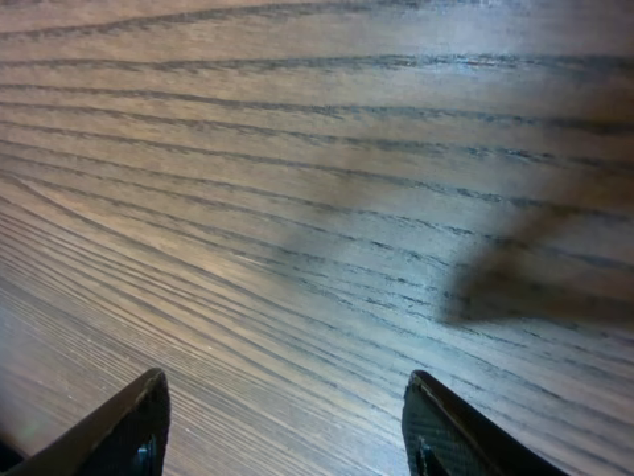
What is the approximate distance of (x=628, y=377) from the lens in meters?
0.092

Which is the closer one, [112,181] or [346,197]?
[346,197]

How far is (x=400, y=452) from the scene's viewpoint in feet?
0.451

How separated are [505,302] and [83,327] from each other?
7.45 inches

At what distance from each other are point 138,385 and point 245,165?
0.057 metres

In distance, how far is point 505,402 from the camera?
10.9 cm

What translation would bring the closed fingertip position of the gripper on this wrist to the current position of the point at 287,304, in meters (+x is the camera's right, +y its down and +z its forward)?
(-0.001, -0.015, 0.032)

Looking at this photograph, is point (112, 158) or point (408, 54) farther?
point (112, 158)

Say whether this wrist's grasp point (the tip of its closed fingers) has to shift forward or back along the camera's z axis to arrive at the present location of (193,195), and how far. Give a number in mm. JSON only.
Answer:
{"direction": "forward", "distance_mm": 28}

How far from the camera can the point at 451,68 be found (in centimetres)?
7.8

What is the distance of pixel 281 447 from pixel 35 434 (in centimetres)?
30.7

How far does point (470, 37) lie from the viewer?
74mm

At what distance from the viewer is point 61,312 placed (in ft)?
0.671

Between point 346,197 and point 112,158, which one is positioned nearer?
point 346,197

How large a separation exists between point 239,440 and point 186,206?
113 millimetres

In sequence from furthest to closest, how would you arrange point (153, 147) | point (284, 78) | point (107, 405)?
point (153, 147) > point (284, 78) > point (107, 405)

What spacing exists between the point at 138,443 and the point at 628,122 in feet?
0.323

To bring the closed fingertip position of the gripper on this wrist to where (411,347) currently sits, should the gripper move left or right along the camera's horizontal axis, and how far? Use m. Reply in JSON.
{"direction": "right", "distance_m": 0.032}

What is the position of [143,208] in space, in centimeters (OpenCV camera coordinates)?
(-5.7, -1.0, 13.5)

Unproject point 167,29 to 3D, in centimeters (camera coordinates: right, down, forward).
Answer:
(-3.6, -5.0, 9.9)

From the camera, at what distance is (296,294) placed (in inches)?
4.85

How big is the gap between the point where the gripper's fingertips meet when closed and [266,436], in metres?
0.090

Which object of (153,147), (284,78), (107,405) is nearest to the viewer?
(107,405)

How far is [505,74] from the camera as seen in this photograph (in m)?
0.075

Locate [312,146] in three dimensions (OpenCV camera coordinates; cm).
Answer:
(-0.1, -2.1, 9.8)

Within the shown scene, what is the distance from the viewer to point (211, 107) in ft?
0.344

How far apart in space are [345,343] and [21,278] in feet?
0.590
